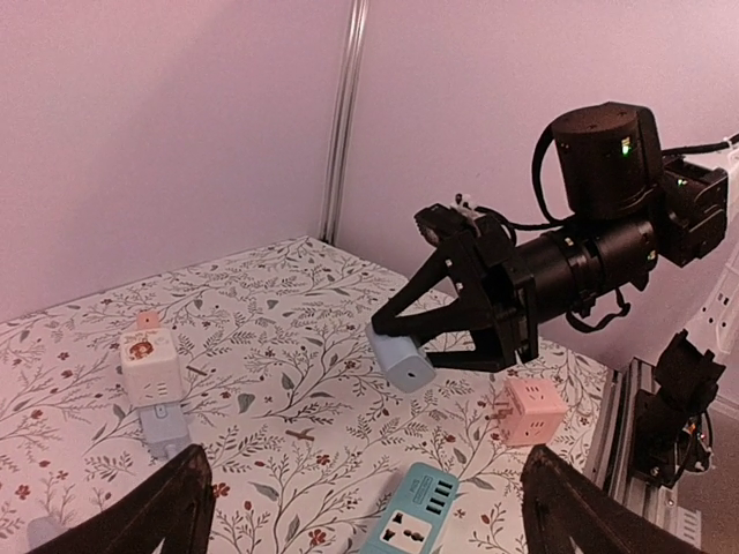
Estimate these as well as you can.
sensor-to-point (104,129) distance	18.6 in
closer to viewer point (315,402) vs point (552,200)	point (315,402)
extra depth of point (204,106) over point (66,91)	7.8 in
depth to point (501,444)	15.7 in
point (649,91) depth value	18.9 in
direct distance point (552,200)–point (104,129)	29.2 in
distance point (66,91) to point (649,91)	34.8 in
